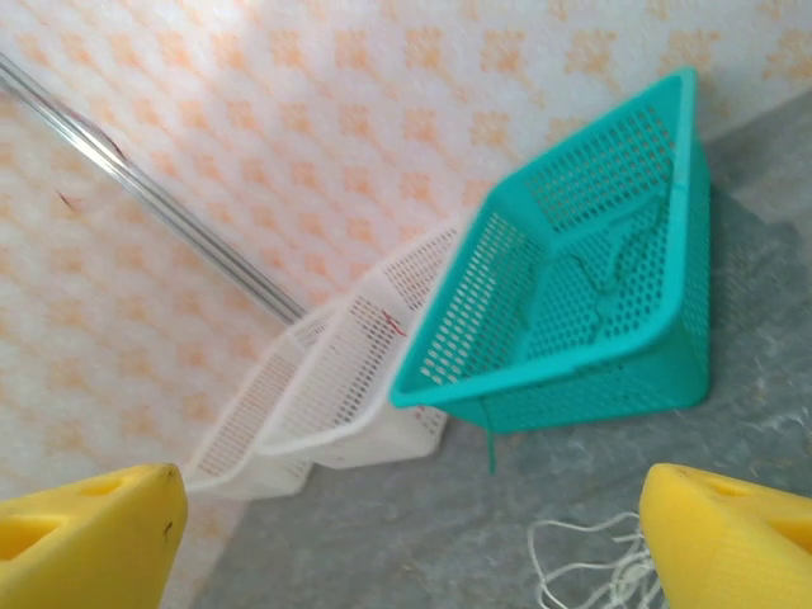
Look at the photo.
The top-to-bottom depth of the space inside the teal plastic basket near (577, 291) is 10.2 cm.
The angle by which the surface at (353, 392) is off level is 77°.
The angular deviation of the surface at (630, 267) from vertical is 89°.
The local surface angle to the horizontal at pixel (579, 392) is 75°.
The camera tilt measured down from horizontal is 19°.
